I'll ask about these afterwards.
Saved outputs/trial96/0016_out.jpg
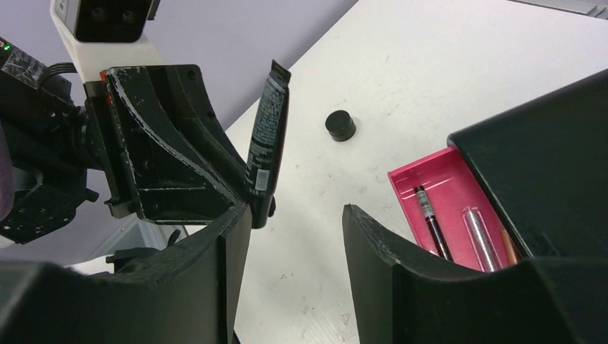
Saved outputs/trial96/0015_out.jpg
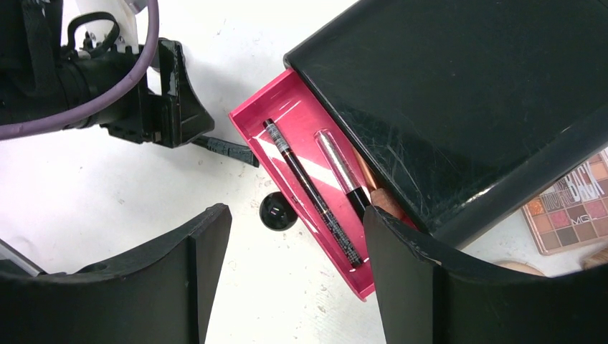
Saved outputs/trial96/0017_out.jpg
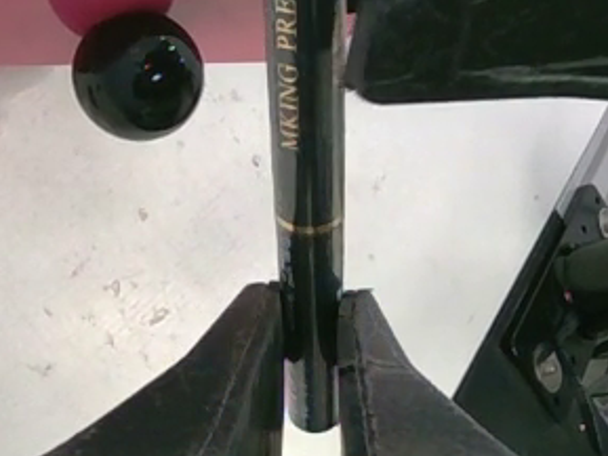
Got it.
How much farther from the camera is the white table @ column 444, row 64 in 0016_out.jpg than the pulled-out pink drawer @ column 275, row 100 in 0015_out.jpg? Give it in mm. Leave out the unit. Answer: 260
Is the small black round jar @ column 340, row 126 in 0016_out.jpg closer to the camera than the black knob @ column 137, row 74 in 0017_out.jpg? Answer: no
